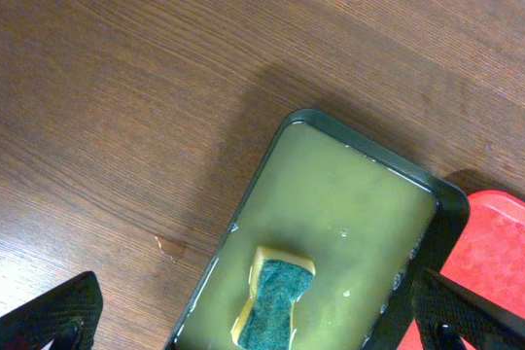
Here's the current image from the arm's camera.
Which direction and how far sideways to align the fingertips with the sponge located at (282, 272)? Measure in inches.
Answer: Right 0.9 inches.
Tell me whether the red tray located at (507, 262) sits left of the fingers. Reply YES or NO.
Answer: NO.
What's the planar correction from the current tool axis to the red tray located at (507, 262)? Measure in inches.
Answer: Right 10.2 inches, down 6.0 inches.
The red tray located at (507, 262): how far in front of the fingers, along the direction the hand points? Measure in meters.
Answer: 0.182 meters.
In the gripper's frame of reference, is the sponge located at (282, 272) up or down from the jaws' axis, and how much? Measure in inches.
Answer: Down 5.2 inches.
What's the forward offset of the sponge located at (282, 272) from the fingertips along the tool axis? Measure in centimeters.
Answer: 14.5 centimeters.
